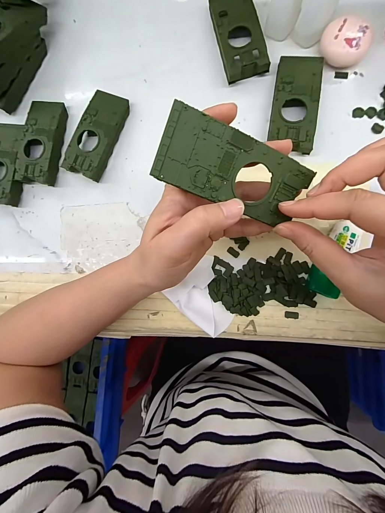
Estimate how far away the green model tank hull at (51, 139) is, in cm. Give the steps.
Opposite edges: (48, 102), (32, 183)
Physical size ≈ 10.4 cm
Size in the image = √((48 − 32)² + (183 − 102)²) = 83 px
Focal length ≈ 240 px
Depth = focal length × physical size / size in the image = 240 × 10.4 / 83 = 30.1 cm
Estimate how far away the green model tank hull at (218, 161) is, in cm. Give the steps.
Opposite edges: (167, 119), (306, 189)
Physical size ≈ 10.2 cm
Size in the image = √((306 − 167)² + (189 − 119)²) = 156 px
Depth = focal length × physical size / size in the image = 240 × 10.2 / 156 = 15.7 cm
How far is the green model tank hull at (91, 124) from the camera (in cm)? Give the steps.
Opposite edges: (112, 94), (78, 173)
Physical size ≈ 10.5 cm
Size in the image = √((112 − 78)² + (173 − 94)²) = 86 px
Depth = focal length × physical size / size in the image = 240 × 10.5 / 86 = 29.3 cm
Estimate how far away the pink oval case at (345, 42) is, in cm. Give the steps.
Opposite edges: (346, 16), (346, 68)
Physical size ≈ 5.5 cm
Size in the image = 68 − 16 = 52 px
Depth = focal length × physical size / size in the image = 240 × 5.5 / 52 = 25.4 cm
